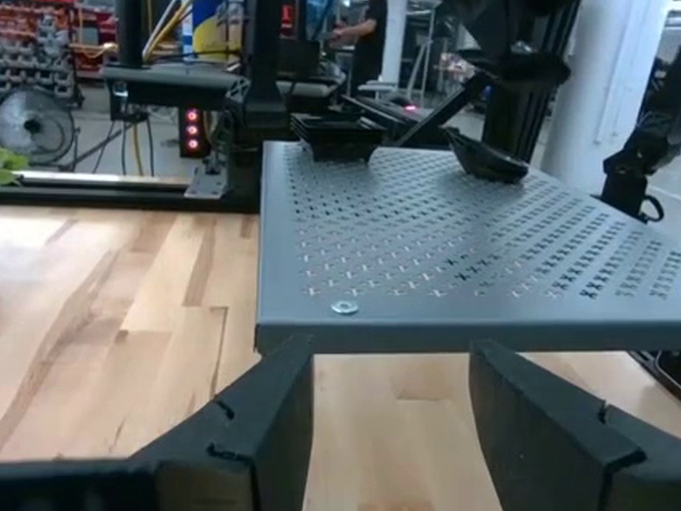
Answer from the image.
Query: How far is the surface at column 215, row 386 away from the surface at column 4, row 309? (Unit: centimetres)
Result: 24.9 centimetres.
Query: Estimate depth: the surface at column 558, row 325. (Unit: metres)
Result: 0.188 metres.
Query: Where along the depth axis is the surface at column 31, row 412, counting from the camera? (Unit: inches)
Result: 15.2 inches.
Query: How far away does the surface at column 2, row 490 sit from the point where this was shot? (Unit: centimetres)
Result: 3.6 centimetres.
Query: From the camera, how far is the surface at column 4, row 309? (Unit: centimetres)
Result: 50.7 centimetres.
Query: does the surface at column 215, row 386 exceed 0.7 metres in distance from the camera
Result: No.
